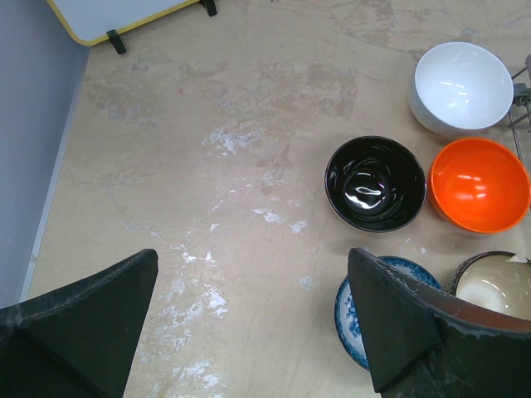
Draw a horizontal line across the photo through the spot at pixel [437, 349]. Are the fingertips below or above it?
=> above
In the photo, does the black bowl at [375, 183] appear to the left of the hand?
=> nope
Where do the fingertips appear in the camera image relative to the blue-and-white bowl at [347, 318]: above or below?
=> above
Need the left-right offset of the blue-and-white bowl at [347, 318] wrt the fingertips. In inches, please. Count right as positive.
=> 3.7
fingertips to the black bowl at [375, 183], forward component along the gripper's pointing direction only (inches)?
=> 7.9
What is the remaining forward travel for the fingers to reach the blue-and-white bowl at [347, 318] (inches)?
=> 2.5
